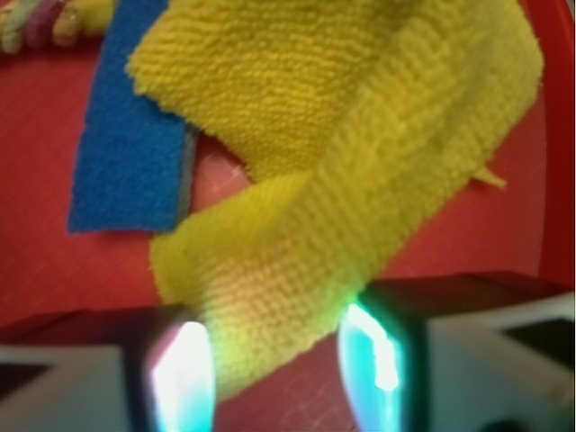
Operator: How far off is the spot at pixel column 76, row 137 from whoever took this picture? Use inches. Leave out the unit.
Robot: 3.6
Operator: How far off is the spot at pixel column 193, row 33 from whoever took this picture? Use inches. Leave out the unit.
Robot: 2.7
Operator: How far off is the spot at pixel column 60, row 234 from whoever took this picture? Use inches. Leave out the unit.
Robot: 3.6
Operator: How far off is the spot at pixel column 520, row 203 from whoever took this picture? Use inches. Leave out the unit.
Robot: 4.0
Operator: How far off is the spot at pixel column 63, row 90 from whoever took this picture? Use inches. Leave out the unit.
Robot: 3.6
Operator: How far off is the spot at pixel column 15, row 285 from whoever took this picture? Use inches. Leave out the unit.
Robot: 3.6
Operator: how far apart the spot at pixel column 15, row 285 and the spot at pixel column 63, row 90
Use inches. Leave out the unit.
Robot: 2.6
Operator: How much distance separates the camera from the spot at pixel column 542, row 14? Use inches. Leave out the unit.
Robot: 3.9
